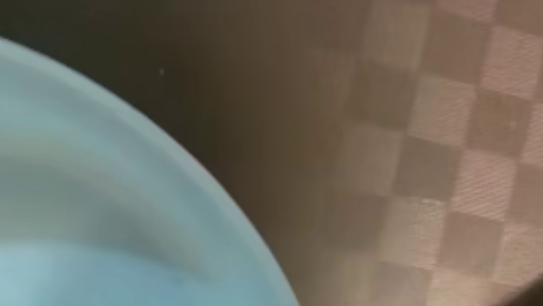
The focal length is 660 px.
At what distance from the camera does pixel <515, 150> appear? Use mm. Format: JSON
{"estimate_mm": 130}
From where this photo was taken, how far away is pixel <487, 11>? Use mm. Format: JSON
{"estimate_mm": 129}
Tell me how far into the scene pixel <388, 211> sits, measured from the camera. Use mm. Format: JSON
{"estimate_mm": 128}
